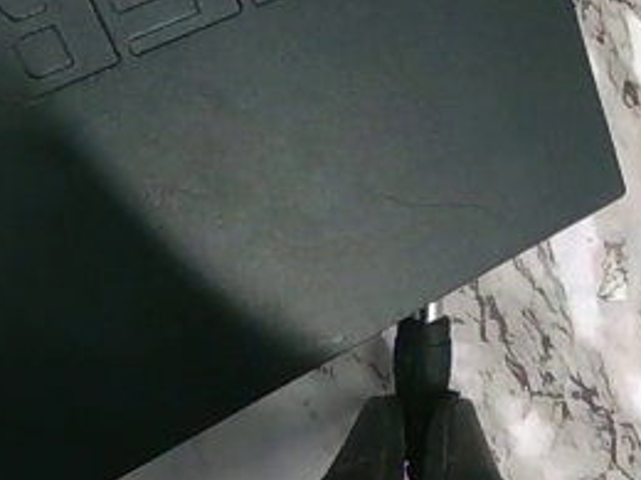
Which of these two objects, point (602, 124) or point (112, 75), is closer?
point (112, 75)

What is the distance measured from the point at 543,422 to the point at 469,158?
0.067m

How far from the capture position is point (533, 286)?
0.163 meters

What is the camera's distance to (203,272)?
4.35 inches

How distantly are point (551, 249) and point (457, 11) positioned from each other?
0.194 ft

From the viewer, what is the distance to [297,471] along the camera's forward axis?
0.510 feet

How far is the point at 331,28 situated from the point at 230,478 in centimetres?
7.5

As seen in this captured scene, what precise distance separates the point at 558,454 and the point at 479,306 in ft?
0.115

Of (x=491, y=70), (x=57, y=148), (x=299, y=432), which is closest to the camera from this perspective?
(x=57, y=148)

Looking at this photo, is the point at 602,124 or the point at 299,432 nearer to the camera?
the point at 602,124

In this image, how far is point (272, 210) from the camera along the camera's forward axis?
4.44 inches

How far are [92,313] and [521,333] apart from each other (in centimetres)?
8.3

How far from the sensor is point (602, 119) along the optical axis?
13.0cm

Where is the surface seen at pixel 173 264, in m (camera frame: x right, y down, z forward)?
(-0.016, 0.003, 0.109)

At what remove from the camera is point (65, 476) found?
110 mm

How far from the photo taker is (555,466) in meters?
0.173

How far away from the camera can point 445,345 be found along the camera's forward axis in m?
0.141

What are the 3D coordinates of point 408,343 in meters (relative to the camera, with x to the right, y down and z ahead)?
(0.013, 0.015, 0.140)

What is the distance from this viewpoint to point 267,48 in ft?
0.355

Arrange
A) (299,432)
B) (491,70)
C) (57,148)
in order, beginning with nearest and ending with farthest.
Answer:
1. (57,148)
2. (491,70)
3. (299,432)

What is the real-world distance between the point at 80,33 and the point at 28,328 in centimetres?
3.0

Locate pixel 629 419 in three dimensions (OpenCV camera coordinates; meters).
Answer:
(0.059, 0.034, 0.177)
